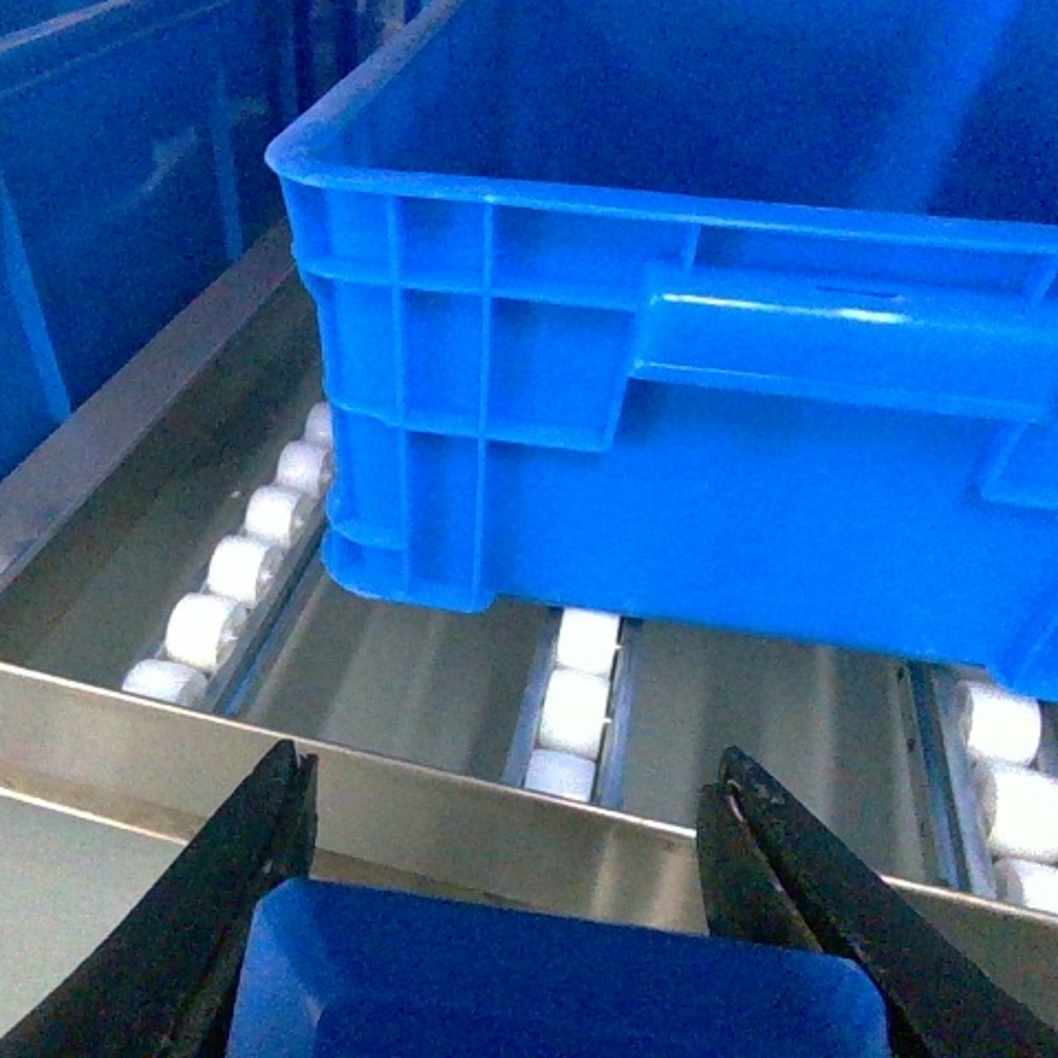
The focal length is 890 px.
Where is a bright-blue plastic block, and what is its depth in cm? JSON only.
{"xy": [353, 970], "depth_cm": 6.2}
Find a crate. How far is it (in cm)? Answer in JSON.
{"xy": [719, 303], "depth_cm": 22.2}
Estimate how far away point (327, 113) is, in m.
0.28
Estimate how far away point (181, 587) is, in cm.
37.8
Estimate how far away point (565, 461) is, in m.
0.28
